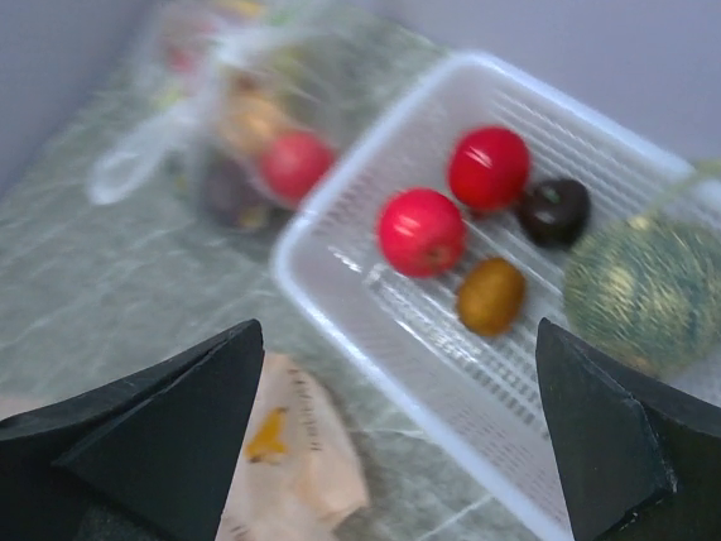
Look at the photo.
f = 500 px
relative to the plastic bag at 236,73, is the basket at 464,386 left or right in the picture?
Answer:
right
Does pushing the gripper 26 cm ahead make its fingertips overshoot the plastic bag at 236,73? Write 1 for yes and 0 for no.
Answer:
0
